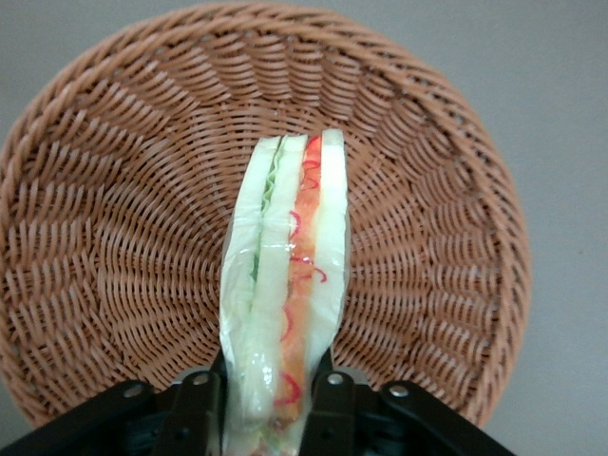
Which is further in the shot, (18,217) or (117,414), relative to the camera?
(18,217)

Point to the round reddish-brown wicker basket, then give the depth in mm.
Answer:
(115,218), 235 mm

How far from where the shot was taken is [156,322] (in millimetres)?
244

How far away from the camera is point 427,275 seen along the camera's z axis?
0.775ft

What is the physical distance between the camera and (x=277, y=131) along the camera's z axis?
224mm

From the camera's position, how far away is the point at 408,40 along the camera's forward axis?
0.757 ft

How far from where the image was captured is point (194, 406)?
4.05 inches

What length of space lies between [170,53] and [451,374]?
232mm

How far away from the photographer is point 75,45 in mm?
231

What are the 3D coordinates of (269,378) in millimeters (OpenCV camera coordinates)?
(-13, 49, 125)

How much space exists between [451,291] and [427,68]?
126 mm

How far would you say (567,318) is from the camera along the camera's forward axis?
0.258 metres

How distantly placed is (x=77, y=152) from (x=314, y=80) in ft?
0.452

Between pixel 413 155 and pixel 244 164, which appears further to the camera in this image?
pixel 244 164

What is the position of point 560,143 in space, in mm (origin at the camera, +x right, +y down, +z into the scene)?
(166, -59, 240)

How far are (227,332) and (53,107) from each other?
146mm

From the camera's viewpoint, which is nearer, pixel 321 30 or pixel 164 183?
pixel 321 30

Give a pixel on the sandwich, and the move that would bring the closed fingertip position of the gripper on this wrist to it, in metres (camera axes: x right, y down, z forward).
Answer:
(285,285), offset (0.004, -0.033, -0.027)

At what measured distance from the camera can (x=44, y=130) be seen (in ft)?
0.606
